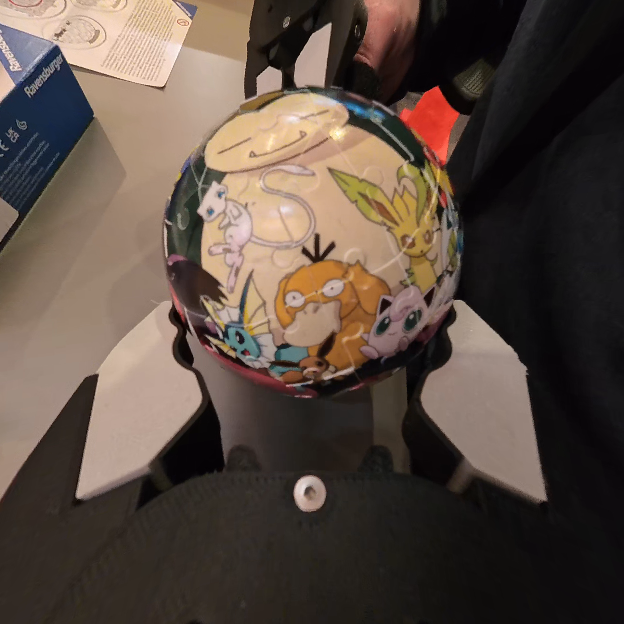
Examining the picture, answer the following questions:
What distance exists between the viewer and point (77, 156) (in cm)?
20.3

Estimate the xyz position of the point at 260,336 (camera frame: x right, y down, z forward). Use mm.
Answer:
(-15, 7, 75)

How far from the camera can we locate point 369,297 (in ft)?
0.232

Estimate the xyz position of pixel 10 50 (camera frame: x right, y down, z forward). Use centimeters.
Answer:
(-19.0, -16.4, 16.4)

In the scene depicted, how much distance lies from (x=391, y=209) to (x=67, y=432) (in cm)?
9.8

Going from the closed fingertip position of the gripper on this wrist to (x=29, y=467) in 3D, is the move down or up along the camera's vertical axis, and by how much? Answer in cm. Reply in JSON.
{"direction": "down", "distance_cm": 4.4}

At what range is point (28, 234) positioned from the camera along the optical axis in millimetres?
176

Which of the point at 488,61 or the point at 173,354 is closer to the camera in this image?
the point at 173,354

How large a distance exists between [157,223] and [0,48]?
0.130 metres

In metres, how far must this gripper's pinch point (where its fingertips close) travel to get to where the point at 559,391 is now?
0.146

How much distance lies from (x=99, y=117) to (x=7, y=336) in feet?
0.621

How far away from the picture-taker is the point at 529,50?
144mm

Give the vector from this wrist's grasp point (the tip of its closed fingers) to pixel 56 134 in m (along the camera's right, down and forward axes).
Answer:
(-0.184, -0.118, 0.046)

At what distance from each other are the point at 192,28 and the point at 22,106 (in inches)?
8.61

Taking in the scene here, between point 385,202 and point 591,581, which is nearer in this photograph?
point 591,581

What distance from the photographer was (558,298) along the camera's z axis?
138 mm

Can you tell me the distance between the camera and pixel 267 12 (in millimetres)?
170

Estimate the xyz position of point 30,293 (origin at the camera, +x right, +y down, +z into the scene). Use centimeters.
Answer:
(-17.7, -1.1, 16.4)

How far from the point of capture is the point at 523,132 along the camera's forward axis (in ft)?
0.467

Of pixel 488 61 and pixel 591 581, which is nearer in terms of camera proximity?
pixel 591 581

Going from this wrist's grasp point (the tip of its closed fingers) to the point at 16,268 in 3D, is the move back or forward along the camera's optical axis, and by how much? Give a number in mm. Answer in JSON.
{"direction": "forward", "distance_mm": 25}

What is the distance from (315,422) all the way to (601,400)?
14.8 cm

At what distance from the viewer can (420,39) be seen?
0.677ft

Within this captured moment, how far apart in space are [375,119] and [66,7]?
1.309ft

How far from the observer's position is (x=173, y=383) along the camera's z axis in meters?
0.076

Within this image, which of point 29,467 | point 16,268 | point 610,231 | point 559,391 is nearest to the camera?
point 29,467

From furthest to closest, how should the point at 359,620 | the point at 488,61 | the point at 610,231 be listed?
the point at 488,61 → the point at 610,231 → the point at 359,620
